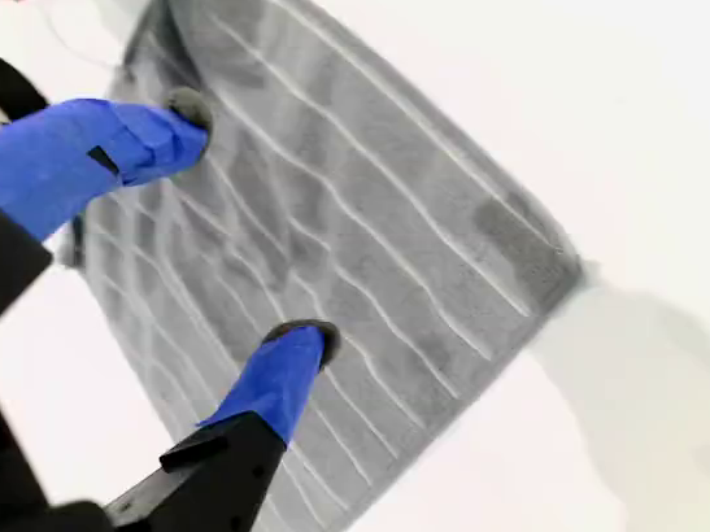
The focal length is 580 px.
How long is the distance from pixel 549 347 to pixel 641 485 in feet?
0.178

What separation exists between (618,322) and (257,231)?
0.611ft

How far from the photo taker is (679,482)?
0.189 metres

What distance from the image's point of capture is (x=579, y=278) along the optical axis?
7.82 inches

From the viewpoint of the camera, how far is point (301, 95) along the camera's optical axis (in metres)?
0.274

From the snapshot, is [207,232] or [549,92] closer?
[549,92]

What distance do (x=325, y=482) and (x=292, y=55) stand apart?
8.63 inches

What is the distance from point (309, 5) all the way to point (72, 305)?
354 mm

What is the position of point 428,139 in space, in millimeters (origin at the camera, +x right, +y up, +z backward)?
(29, 49, -229)

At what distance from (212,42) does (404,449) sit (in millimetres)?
227

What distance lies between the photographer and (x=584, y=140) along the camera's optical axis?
189mm

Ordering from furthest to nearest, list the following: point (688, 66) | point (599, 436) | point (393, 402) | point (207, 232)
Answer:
point (207, 232) > point (393, 402) > point (599, 436) > point (688, 66)

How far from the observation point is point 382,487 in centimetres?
28.7

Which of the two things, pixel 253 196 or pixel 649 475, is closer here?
pixel 649 475

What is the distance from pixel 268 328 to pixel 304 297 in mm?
38

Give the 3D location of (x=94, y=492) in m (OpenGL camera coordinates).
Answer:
(-0.240, -0.208, -0.541)

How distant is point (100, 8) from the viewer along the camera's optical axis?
40.4 cm

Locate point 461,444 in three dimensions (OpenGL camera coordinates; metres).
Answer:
(0.045, -0.076, -0.248)

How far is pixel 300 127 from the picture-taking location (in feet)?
0.911

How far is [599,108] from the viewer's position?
0.606ft

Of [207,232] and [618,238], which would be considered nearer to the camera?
[618,238]

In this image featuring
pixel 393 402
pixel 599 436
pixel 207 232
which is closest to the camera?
pixel 599 436

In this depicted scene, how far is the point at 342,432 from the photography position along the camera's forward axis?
0.298 meters
